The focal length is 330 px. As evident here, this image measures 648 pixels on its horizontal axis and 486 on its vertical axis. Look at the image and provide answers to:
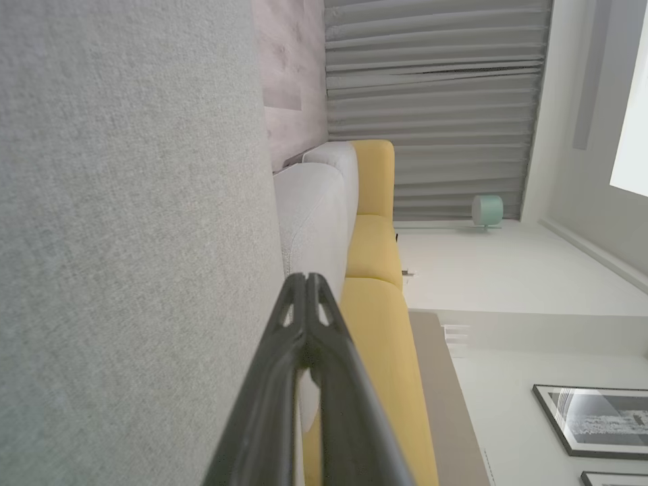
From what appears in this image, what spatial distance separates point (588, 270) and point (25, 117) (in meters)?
3.092

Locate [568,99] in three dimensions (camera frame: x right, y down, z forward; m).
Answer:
(2.235, -1.316, 3.130)

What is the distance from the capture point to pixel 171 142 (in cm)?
19.2

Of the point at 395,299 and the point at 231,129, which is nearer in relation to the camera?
the point at 231,129

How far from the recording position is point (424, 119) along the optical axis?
3414mm

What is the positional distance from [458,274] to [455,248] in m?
0.552

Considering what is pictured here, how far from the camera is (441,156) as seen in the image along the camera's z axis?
3.504 m

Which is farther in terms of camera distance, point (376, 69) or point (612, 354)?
point (376, 69)

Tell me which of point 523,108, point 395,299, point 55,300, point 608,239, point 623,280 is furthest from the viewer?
point 523,108

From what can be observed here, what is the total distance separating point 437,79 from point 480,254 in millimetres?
1755

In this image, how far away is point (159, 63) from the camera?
0.185 metres

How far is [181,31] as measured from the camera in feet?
0.690

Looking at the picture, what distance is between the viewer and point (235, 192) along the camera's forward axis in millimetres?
287

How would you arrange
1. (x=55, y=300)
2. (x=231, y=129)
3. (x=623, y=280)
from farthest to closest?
(x=623, y=280)
(x=231, y=129)
(x=55, y=300)

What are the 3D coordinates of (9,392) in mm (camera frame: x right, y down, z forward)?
(-109, 52, 101)

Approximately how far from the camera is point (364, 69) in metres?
3.337

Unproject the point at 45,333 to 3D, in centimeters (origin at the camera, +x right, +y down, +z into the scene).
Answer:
(-10.5, 3.4, 11.4)

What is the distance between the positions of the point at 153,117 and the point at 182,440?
0.194m

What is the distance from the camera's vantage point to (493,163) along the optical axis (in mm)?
3465

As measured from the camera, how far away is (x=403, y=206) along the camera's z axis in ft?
12.224

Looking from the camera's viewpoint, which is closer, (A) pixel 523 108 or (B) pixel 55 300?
(B) pixel 55 300

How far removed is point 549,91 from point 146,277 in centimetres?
392.7

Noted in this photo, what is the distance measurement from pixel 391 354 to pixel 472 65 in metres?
3.115
